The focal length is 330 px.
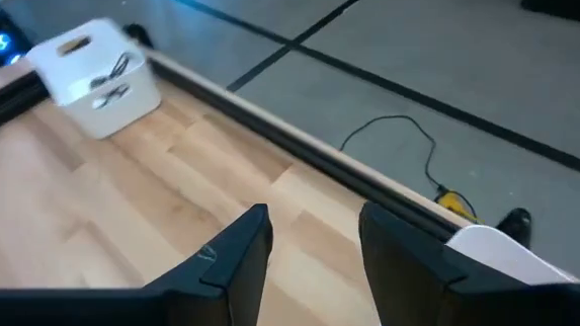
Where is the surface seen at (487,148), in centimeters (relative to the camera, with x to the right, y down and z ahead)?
(85.6, -6.4, 142.4)

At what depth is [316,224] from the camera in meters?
0.378

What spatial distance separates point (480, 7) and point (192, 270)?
2564mm

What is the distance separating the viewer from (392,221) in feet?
0.298

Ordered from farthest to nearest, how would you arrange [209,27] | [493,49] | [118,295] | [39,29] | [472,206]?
1. [39,29]
2. [209,27]
3. [493,49]
4. [472,206]
5. [118,295]

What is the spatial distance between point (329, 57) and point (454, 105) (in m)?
0.747

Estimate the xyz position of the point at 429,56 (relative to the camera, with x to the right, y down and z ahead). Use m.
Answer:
(0.783, -0.599, 1.845)

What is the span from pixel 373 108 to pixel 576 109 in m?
0.907

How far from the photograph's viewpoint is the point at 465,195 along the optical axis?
1.298 m

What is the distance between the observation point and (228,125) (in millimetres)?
492

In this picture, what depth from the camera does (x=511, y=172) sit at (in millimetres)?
1337

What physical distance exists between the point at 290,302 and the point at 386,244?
0.272 meters

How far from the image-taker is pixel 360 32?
2058 mm

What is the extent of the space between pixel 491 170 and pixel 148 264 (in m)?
1.401

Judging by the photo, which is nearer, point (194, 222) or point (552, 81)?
point (194, 222)

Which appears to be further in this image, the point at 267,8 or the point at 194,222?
the point at 267,8

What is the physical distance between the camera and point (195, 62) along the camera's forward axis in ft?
6.711

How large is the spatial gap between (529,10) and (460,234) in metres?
2.401

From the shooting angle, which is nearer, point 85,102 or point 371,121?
point 85,102

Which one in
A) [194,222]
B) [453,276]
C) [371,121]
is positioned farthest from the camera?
[371,121]

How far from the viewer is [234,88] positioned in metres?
1.857

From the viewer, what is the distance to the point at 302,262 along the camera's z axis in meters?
0.352

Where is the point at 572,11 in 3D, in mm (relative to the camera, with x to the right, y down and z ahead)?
(1603, -858, 1865)
